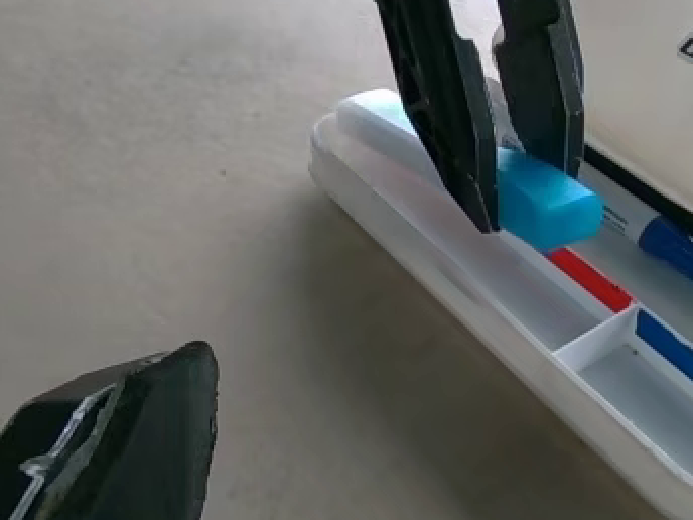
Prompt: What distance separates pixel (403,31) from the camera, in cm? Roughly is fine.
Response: The camera is 21 cm from pixel (403,31).

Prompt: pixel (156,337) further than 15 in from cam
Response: no

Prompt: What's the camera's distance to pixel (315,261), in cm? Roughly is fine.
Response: Estimated at 27 cm.

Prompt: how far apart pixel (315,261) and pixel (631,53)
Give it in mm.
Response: That's roughly 137 mm.

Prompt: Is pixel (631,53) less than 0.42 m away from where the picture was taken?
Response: yes

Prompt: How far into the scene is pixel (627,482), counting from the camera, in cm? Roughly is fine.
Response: Somewhere near 20 cm.

